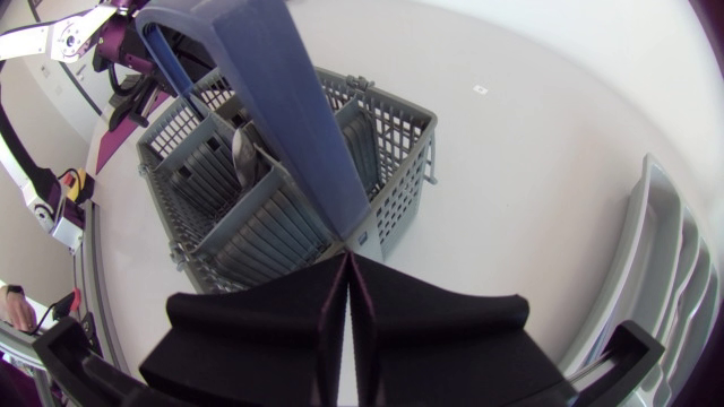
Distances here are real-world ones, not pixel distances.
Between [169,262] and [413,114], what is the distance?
0.31 meters

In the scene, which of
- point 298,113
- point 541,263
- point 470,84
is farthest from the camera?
point 470,84

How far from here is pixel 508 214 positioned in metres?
0.21

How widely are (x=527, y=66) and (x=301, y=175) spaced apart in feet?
1.47

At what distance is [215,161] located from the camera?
8.81 inches

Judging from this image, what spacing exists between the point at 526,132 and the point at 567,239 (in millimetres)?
138

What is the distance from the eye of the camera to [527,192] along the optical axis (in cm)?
21.7

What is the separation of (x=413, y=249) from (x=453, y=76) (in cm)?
26.2

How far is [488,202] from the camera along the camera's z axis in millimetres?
221

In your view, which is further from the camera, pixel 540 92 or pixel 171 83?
pixel 540 92

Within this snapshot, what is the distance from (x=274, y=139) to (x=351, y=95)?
11.0 cm

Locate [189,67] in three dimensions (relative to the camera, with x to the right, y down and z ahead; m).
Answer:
(-0.165, -0.126, 0.202)

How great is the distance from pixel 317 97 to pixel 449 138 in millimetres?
235

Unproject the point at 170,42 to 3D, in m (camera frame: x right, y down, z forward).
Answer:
(-0.186, -0.153, 0.182)

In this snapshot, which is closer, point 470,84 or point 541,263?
point 541,263

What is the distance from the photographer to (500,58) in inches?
13.45

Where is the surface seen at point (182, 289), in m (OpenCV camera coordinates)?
(-0.189, 0.111, 0.227)

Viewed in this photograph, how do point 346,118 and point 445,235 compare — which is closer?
point 346,118

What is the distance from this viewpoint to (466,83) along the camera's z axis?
316 mm

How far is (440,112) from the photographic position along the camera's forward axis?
0.29 meters

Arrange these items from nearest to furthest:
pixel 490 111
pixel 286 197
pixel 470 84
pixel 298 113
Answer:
pixel 298 113 → pixel 286 197 → pixel 490 111 → pixel 470 84

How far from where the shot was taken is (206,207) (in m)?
0.23

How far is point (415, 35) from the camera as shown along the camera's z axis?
1.348ft
